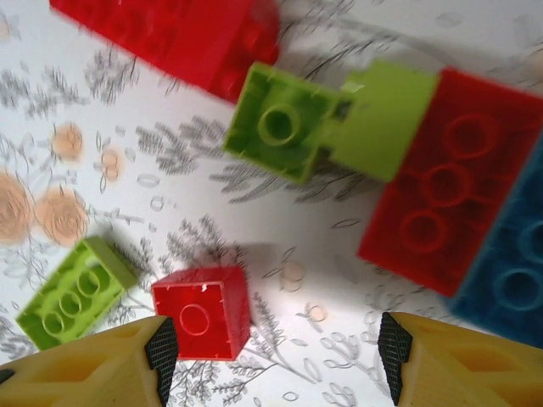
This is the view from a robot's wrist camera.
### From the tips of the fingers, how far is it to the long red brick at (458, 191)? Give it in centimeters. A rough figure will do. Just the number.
7

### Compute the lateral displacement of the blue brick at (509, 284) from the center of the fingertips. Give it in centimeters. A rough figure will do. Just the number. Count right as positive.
7

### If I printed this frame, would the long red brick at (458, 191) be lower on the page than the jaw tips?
no

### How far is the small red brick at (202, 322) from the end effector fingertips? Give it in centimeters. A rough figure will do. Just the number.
5

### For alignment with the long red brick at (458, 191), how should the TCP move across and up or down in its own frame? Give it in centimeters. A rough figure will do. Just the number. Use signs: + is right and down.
[6, -3]

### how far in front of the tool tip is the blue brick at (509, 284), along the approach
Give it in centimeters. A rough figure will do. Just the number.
1

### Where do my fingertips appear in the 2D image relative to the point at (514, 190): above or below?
below

